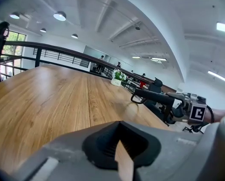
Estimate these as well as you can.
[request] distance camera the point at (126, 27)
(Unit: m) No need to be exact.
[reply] 2.49m.
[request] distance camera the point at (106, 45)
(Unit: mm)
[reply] 4767mm.
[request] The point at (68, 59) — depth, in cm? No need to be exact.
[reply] 459cm.
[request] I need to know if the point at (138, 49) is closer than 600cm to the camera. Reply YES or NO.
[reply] YES.
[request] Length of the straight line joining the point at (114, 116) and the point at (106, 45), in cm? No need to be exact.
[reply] 595cm.
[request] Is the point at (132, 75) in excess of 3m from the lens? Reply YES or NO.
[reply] NO.
